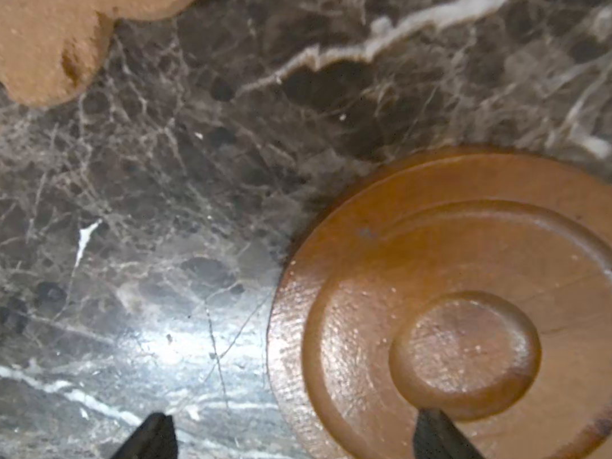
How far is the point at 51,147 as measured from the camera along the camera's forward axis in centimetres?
10.7

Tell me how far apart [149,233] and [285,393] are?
0.061m

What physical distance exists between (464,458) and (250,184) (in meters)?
0.077

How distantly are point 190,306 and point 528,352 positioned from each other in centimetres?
10.0

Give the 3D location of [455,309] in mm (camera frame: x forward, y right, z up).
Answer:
(106, 41, -20)

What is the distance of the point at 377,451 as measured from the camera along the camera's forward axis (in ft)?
0.410

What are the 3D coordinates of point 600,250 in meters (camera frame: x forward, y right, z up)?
(0.094, 0.071, -0.004)

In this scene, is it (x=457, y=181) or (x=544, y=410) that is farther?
(x=544, y=410)

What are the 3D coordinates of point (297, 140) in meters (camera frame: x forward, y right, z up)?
(0.101, -0.002, 0.022)

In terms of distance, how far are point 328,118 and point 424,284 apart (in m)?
0.049

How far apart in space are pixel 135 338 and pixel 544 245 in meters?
0.123

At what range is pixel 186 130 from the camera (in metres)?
0.102

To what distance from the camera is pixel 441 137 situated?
0.321 feet

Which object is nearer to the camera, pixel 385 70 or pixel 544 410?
pixel 385 70

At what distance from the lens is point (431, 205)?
9.4cm

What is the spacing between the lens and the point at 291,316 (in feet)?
0.353

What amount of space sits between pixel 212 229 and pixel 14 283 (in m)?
0.072

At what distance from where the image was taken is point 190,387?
5.16 inches

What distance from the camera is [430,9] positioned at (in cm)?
8.8

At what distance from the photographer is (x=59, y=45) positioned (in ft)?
0.299
